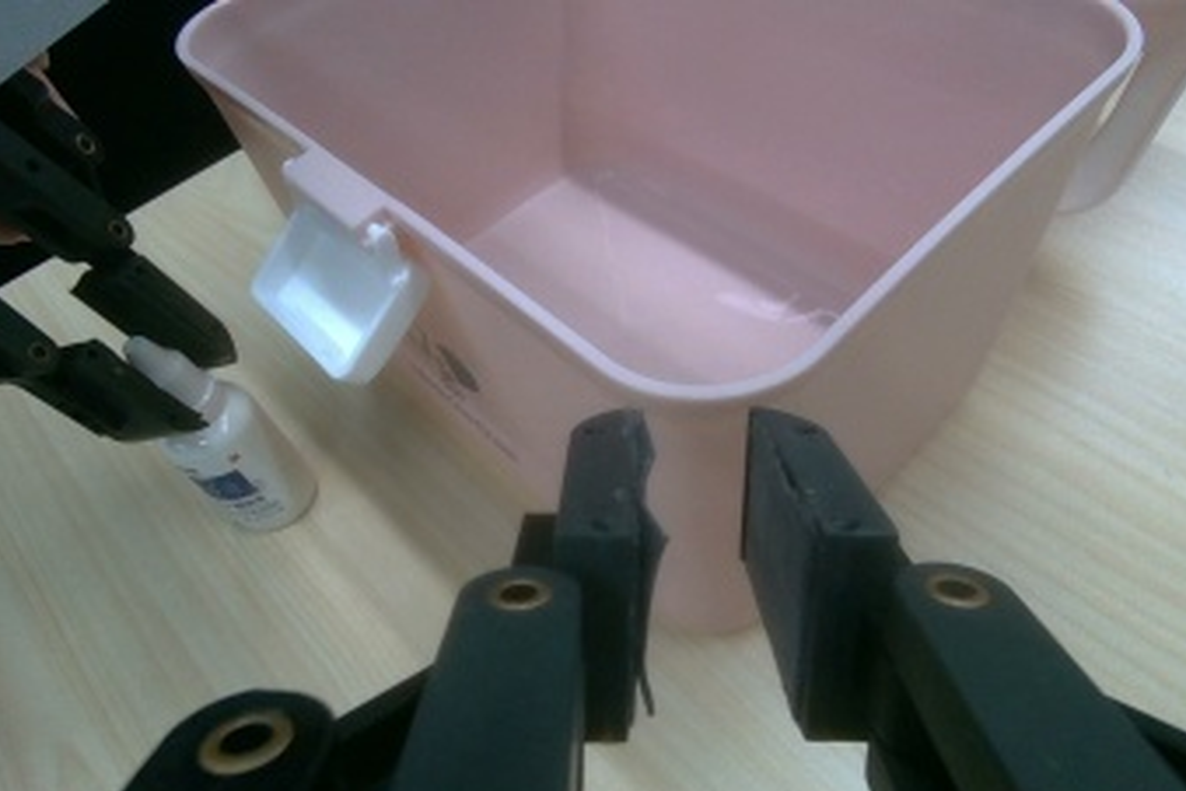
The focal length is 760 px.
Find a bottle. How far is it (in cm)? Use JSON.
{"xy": [239, 460], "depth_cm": 23.8}
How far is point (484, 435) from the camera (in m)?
0.253
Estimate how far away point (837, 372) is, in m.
0.125
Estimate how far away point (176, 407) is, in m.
0.216
